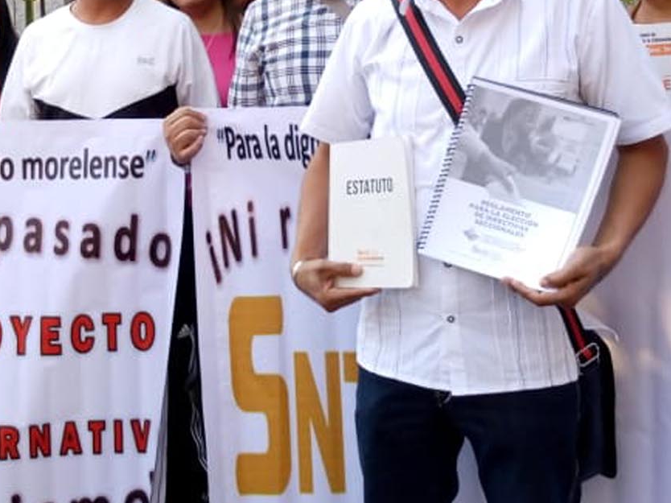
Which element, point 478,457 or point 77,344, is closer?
point 478,457

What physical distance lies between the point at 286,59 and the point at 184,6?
1103mm

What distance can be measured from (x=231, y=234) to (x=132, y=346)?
433 millimetres

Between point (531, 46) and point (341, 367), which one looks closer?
point (531, 46)

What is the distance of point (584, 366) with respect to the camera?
2.54 meters

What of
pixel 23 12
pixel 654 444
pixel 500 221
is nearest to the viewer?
pixel 500 221

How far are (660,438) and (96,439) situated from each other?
141 cm

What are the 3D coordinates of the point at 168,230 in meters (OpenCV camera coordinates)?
(-0.44, -0.05, 3.17)

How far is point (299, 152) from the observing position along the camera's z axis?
302 centimetres

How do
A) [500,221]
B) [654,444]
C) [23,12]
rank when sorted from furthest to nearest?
[23,12] → [654,444] → [500,221]

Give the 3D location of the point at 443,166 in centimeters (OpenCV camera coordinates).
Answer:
(20, -16, 226)

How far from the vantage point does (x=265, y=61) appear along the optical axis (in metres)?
3.13

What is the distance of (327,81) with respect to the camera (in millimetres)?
2498

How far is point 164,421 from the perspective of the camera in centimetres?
324

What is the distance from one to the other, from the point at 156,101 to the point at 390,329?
3.82 feet

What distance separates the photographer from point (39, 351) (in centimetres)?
319

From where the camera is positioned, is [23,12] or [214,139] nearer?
[214,139]

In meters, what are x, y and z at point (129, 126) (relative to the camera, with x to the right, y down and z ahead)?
(-0.54, -0.32, 3.13)

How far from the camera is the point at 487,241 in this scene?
7.30 feet

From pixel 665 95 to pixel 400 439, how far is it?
2.68 ft

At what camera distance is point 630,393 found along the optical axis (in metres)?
2.80

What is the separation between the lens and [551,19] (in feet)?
7.37

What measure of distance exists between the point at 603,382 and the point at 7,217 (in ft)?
5.11
